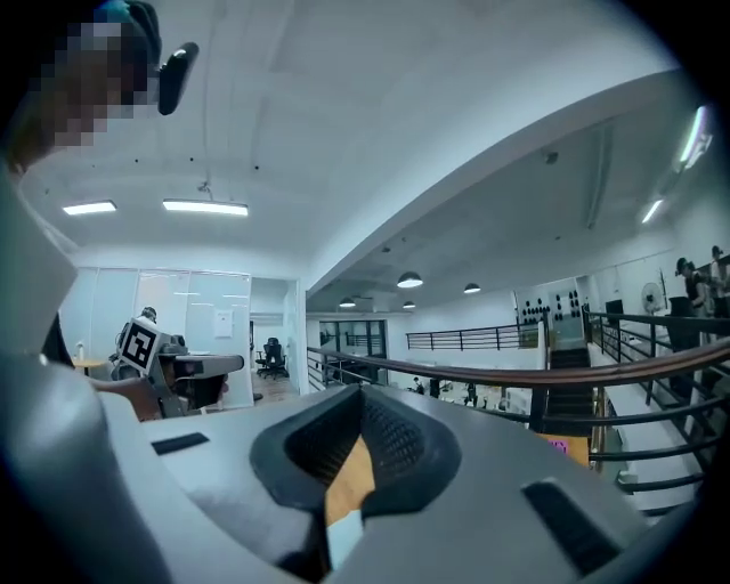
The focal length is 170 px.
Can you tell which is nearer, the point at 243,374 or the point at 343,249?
the point at 343,249

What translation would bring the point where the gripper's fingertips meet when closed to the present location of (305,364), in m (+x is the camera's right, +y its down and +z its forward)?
(-1.124, 1.171, 2.916)

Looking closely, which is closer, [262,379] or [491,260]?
[262,379]

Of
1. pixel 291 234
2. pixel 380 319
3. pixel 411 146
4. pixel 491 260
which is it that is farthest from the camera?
pixel 380 319

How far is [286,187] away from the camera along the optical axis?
240.8 centimetres

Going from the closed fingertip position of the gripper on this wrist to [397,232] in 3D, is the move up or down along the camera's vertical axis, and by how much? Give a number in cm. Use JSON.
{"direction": "up", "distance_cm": 66.8}

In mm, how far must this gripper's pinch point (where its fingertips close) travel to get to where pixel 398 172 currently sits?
1606

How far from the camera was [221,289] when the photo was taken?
245.6 centimetres

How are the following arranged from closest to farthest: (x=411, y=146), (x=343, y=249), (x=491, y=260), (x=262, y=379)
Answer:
(x=411, y=146), (x=343, y=249), (x=262, y=379), (x=491, y=260)

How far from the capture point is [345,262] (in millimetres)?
2160

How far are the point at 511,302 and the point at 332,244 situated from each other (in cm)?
586.7

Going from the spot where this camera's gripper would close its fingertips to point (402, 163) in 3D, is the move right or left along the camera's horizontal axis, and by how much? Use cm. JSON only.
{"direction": "right", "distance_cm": 31.1}

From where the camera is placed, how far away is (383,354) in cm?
752.7

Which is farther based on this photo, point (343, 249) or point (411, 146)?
point (343, 249)

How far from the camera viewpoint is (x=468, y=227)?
3.572 meters

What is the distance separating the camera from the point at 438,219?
3.334 m

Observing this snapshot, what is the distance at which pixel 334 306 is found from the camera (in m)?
5.986

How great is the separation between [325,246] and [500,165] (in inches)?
92.59

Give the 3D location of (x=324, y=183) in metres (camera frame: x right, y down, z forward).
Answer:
(-0.665, -1.889, 2.451)

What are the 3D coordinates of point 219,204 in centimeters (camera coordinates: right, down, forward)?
(-179.4, -116.4, 158.4)

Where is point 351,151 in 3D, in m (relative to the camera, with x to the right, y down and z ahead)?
(-0.183, -2.000, 1.901)

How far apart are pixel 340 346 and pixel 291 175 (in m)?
5.842

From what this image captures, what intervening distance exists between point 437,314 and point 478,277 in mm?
2293

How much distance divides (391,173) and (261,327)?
5.375 meters

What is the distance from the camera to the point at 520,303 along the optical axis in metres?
5.010

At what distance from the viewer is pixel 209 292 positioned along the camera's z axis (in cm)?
232.4

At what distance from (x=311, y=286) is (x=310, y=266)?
0.447 meters
